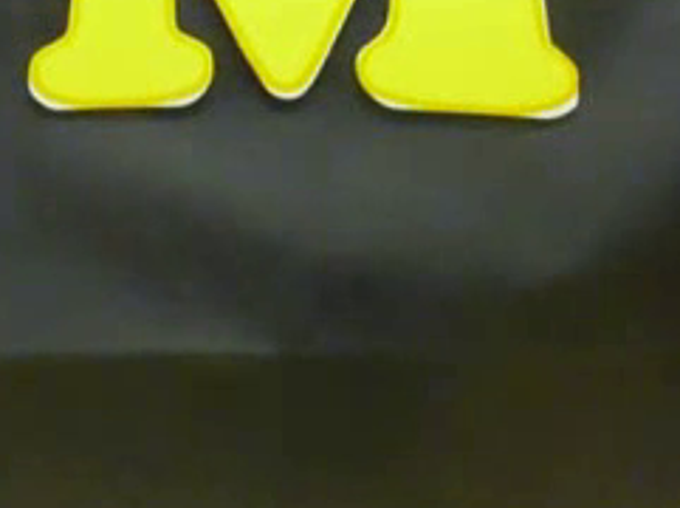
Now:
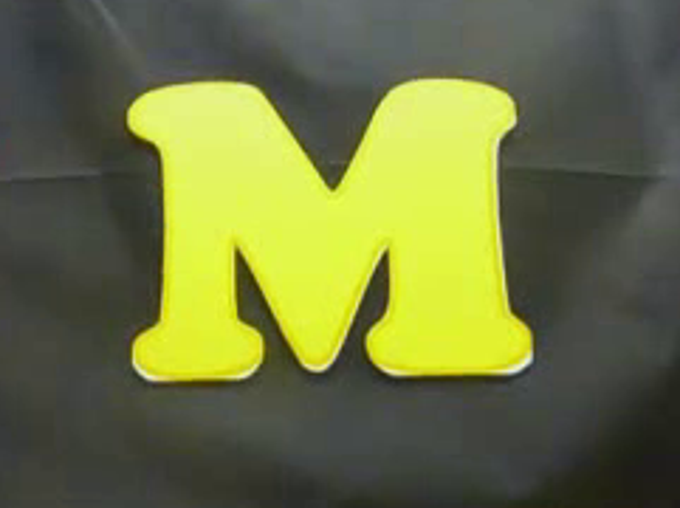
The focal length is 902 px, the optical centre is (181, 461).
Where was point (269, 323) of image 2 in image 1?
[221, 34]
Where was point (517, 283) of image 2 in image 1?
[558, 8]
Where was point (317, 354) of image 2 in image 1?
[288, 76]
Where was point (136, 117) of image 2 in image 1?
out of view
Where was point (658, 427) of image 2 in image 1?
out of view
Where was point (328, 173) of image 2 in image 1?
out of view
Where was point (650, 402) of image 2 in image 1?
out of view
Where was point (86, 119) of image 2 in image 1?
out of view
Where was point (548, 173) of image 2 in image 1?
out of view
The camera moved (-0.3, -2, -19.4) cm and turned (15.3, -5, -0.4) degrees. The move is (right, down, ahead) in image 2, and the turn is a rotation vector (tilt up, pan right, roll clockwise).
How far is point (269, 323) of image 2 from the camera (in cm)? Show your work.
Match in image 1: (221, 34)
Lens distortion: too large to triangulate
Depth ~ 72.4 cm
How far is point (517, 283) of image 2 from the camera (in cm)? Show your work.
Match in image 1: (558, 8)
Lens distortion: too large to triangulate
Depth ~ 71.0 cm
